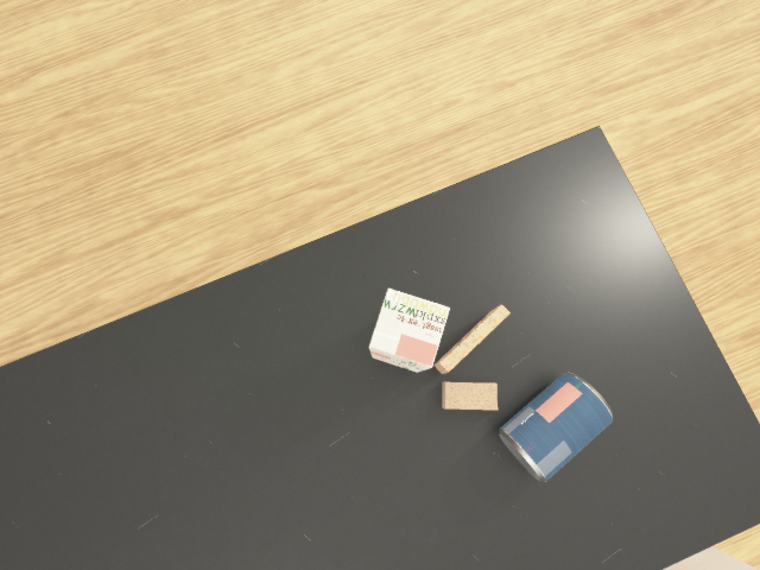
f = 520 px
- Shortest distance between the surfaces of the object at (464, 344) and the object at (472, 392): 1.0 cm
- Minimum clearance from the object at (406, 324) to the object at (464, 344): 1.7 cm
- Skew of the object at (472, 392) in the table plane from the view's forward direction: 87 deg
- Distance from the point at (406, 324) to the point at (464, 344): 15.2 cm
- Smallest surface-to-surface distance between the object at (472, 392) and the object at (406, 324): 3.3 cm
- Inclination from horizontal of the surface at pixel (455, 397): 0 deg
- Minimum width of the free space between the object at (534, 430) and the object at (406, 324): 11.3 cm
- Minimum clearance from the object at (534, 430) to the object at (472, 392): 1.7 cm
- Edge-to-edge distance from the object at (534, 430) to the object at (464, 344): 8.8 cm
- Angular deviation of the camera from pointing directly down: 11 deg
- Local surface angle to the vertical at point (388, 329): 90 deg
